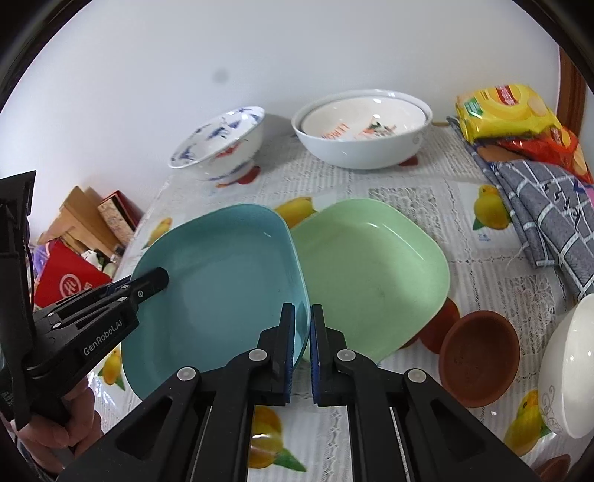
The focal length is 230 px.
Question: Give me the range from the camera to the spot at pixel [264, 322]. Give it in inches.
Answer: The camera is 5.8 inches from the spot at pixel [264, 322].

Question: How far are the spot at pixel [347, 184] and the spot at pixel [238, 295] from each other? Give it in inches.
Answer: Best guess: 7.4 inches.

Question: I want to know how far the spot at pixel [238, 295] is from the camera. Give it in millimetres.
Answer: Its depth is about 161 millimetres.

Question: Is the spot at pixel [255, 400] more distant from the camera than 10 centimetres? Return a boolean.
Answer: False

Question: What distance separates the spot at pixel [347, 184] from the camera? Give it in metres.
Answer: The depth is 0.267 metres.

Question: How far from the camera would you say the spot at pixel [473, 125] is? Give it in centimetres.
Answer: Maybe 22.1 centimetres.

